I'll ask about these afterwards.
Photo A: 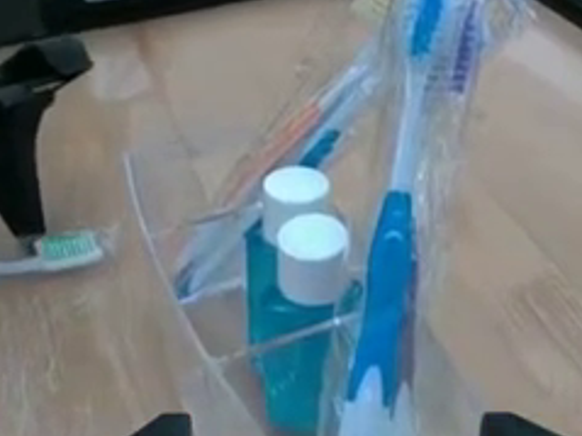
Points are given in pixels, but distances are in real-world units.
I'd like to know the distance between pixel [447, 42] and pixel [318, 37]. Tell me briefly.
About 0.378 m apart.

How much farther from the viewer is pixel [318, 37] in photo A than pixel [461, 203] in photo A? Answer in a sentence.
It's 0.163 m deeper.

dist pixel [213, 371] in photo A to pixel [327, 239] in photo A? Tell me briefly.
Somewhere around 0.094 m.

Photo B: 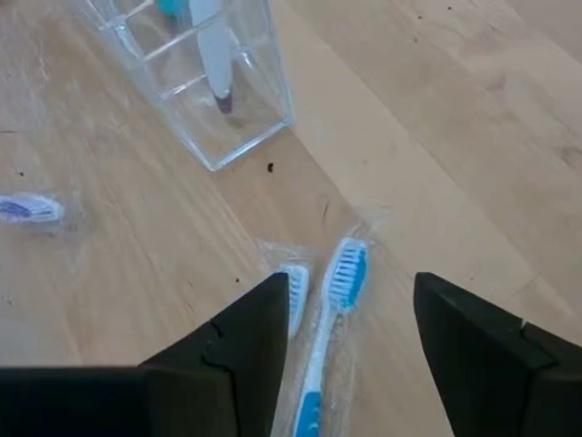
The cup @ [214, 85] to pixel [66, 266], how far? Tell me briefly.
~0.117 m

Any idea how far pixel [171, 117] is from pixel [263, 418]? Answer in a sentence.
The distance is about 0.181 m.

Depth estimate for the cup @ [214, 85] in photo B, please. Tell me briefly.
Depth: 0.196 m.

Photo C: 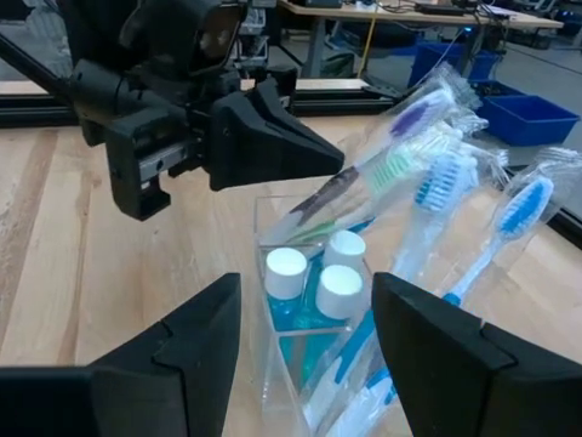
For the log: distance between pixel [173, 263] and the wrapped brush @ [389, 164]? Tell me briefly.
Roughly 0.224 m.

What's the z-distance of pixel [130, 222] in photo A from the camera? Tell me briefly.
0.419 m or so.

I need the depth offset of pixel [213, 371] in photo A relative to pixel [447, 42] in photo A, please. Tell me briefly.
0.098 m farther.

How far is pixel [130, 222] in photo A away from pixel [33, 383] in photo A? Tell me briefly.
Looks like 0.116 m.

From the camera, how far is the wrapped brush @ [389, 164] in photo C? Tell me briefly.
0.185 m from the camera.

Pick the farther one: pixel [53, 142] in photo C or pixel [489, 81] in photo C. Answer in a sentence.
Pixel [489, 81] in photo C sits farther back.

